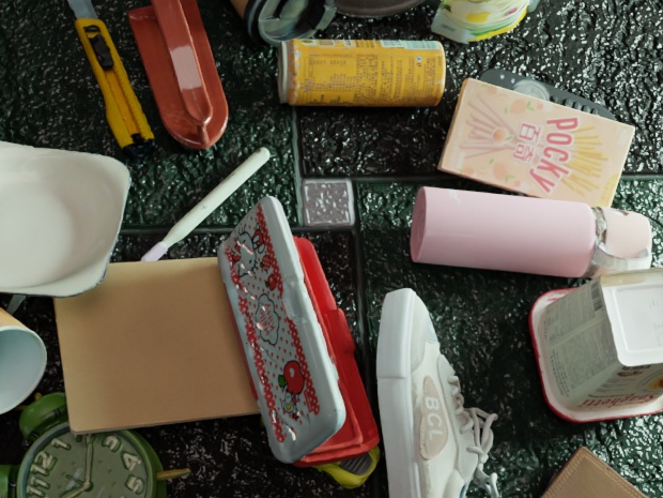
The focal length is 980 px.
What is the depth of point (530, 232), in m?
0.802
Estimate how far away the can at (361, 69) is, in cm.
88.0
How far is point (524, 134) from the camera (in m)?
0.865
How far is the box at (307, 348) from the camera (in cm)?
75.1
